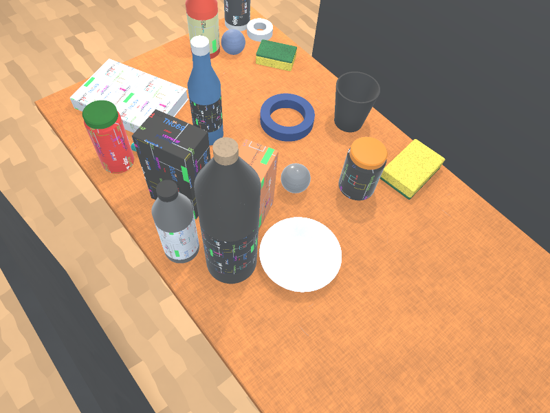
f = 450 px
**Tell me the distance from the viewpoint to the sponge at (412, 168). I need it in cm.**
88.6

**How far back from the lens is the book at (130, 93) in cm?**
95.0

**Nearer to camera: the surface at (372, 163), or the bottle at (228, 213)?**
bottle at (228, 213)

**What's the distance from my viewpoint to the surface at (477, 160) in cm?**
121.7

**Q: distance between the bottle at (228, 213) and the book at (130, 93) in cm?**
50.9

